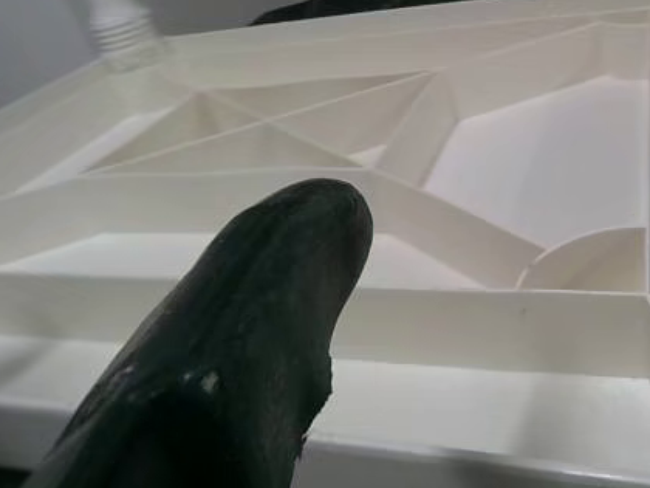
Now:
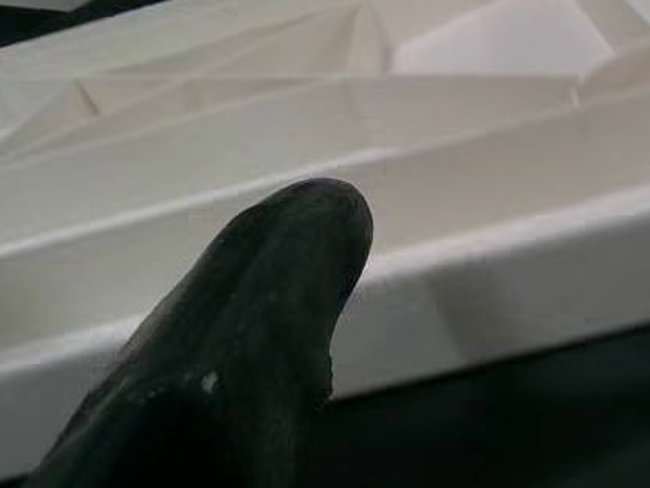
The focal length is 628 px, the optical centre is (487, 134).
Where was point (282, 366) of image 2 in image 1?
on the gripper
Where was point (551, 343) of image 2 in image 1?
out of view
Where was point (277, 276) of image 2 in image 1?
on the gripper
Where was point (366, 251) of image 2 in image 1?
on the gripper
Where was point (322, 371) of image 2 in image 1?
on the gripper
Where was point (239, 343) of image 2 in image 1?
on the gripper
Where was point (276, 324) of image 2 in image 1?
on the gripper
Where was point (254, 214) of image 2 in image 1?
on the gripper
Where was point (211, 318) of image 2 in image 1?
on the gripper
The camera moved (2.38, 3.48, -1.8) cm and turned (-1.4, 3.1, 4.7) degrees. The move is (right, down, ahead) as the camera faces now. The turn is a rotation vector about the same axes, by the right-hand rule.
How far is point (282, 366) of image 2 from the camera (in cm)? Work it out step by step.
Same point in image 1: it moves with the camera, so can't triangulate
Depth: about 6.9 cm
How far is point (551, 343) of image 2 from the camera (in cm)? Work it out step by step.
Same point in image 1: out of view, so can't triangulate
Depth: about 15.5 cm
